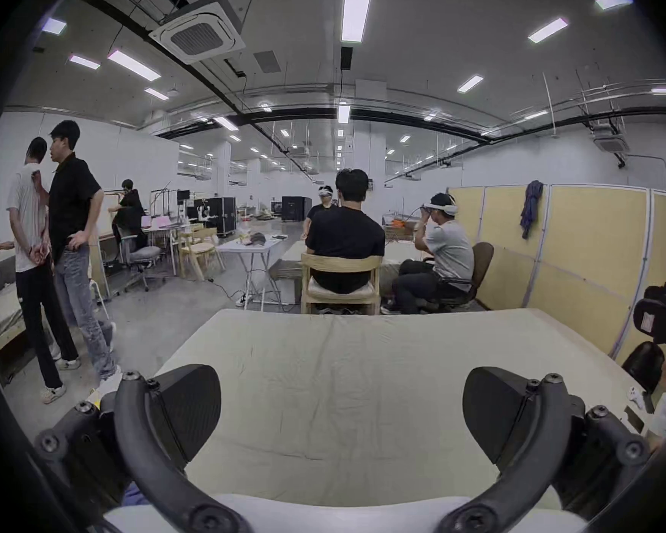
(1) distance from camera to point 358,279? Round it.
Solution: Approximately 142 cm.
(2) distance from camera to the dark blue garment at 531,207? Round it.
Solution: Approximately 128 cm.
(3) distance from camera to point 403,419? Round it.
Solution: Approximately 47 cm.
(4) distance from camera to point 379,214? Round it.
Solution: Approximately 639 cm.
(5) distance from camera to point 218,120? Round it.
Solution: Approximately 438 cm.
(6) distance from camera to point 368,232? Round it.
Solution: Approximately 128 cm.
